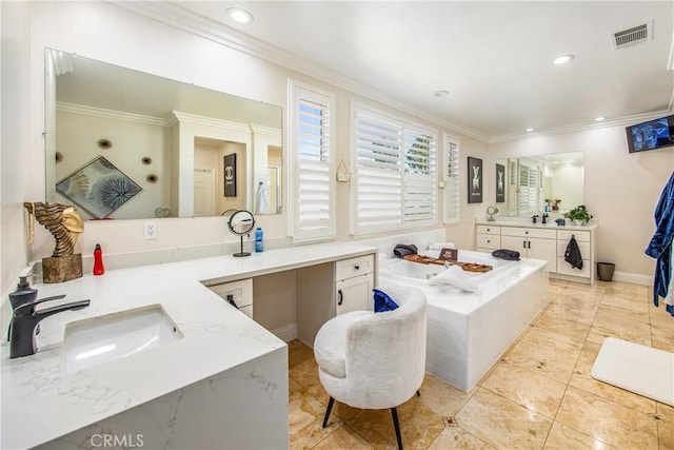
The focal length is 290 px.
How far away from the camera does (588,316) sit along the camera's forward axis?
3203 mm

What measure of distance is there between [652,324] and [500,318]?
2000 millimetres

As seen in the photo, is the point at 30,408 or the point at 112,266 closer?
the point at 30,408

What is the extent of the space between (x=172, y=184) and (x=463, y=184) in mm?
4421

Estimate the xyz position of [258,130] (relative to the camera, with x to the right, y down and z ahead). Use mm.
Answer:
(-638, -770, 2361)

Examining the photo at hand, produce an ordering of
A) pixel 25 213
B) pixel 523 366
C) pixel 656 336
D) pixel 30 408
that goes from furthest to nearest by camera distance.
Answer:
1. pixel 656 336
2. pixel 523 366
3. pixel 25 213
4. pixel 30 408

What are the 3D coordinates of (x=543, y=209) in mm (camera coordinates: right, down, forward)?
(3611, -276, 5070)

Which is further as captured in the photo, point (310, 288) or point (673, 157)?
point (673, 157)

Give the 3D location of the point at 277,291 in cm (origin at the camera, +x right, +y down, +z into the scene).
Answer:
(-53, 59, 259)

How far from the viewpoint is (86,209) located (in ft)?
5.55

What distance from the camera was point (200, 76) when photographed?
6.77 ft

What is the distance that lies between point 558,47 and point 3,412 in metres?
3.54

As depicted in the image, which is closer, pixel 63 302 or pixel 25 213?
pixel 63 302

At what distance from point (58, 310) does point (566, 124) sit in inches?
243

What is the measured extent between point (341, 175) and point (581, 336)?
108 inches

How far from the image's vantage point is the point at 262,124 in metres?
2.38

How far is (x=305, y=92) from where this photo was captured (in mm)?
2637

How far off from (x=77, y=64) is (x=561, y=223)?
604 cm

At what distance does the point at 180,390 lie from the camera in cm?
63

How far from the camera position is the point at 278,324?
8.55 feet

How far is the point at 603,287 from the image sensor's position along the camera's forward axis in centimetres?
423

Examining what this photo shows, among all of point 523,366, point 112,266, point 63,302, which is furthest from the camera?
point 523,366

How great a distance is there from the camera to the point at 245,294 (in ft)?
5.43
